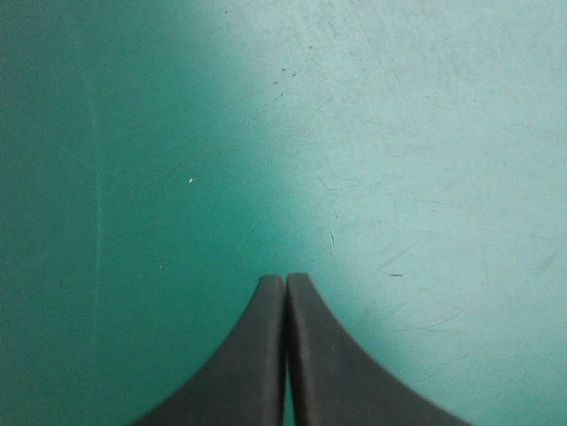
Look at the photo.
Okay, how far behind the surface at 245,366 does the surface at 464,335 sit?
Options: 8.5 inches | 13.4 inches
8.5 inches
Is the surface at 77,61 more in the foreground than the surface at 51,412?
Options: No | Yes
No
Not the pixel distance, the real one: how far is the surface at 235,293 from the surface at 376,331?
Options: 6.0 inches | 4.1 inches
4.1 inches
Based on this photo, what's the distance between the surface at 77,61 and the surface at 193,205?
Options: 44.1 inches | 7.1 inches | 23.9 inches | 13.0 inches
7.1 inches
I'd like to know the distance between the surface at 51,412 and the surface at 245,366.
Options: 7.1 inches | 12.7 inches
12.7 inches
